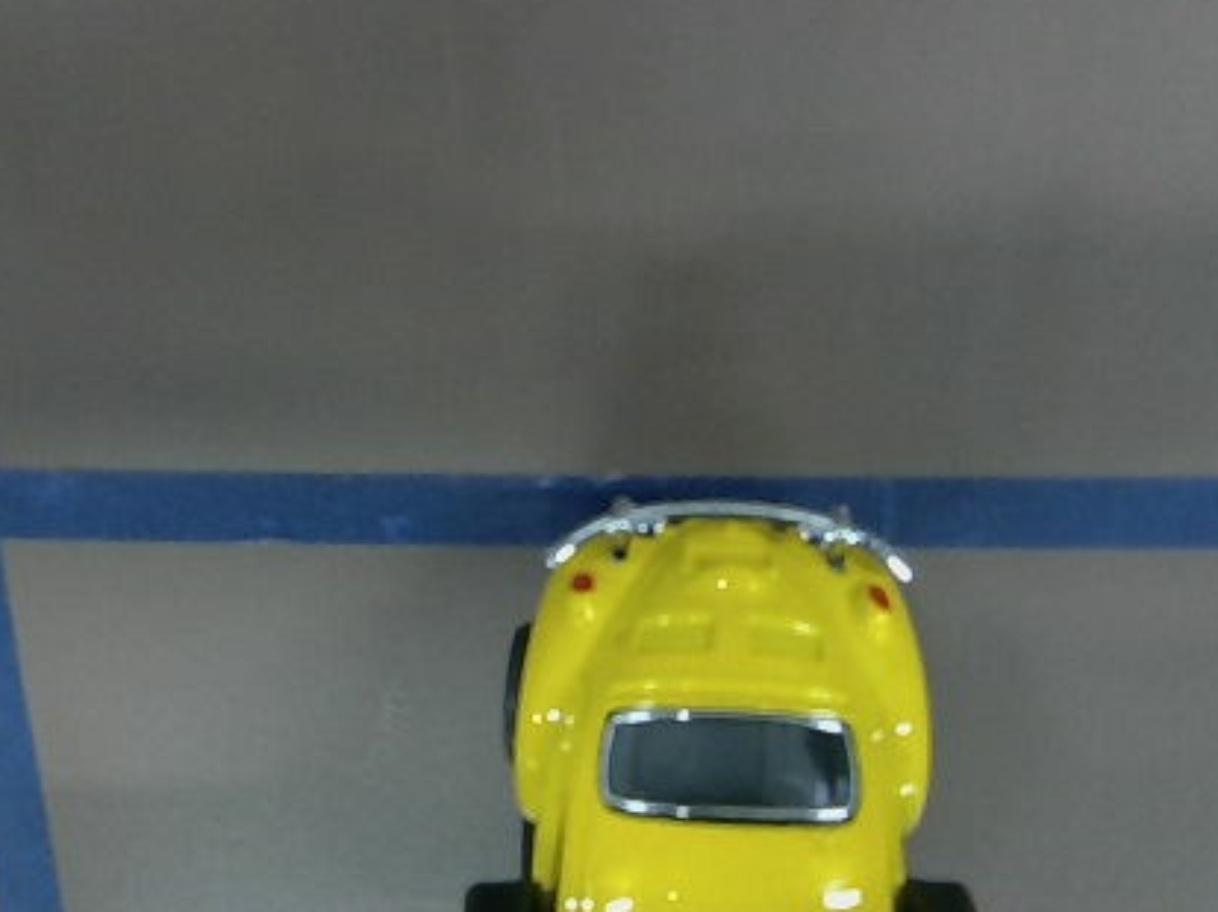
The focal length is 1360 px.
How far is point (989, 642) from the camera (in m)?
0.185
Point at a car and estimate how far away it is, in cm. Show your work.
Location: (719, 707)
Endpoints: (528, 841), (904, 841)
Size in the image = 904 - 528 = 376 px
Real size ≈ 3.9 cm
Depth = focal length × real size / size in the image = 1360 × 3.9 / 376 = 14.1 cm
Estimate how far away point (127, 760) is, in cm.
19.5
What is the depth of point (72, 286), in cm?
17.1
